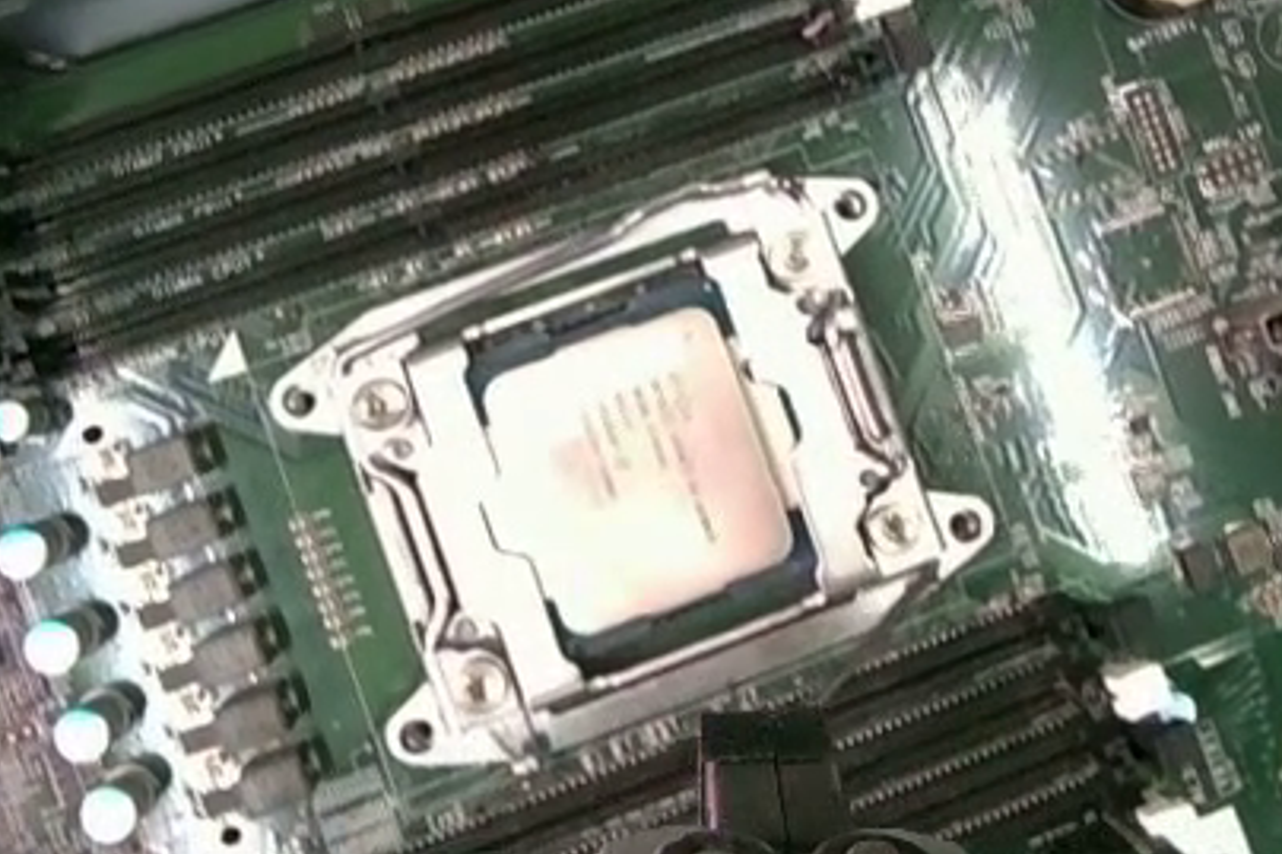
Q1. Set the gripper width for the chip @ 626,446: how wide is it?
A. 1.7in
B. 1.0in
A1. A. 1.7in

